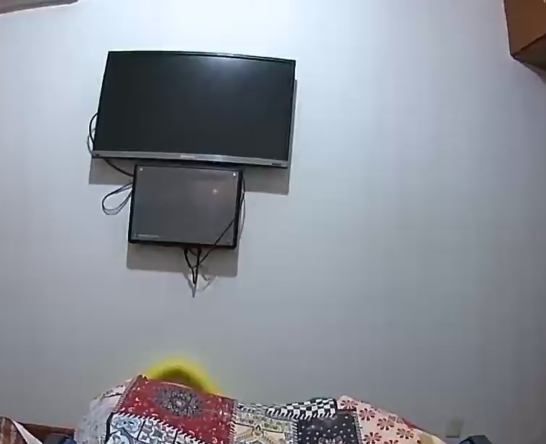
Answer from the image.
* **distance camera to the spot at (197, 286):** 1618 mm.
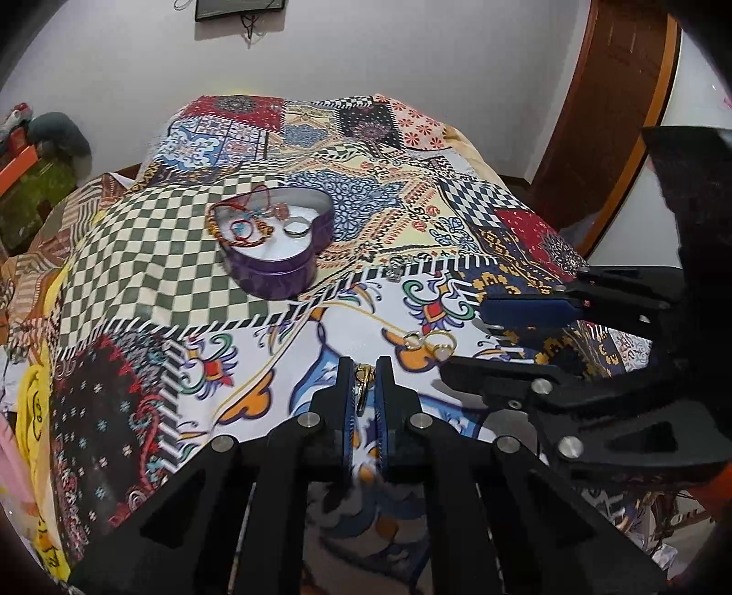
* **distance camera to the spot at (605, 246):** 878 mm.
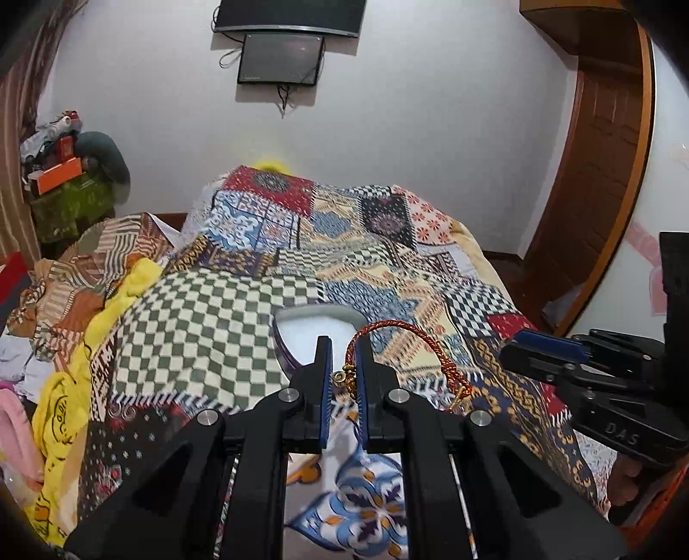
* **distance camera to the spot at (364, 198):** 780 mm.
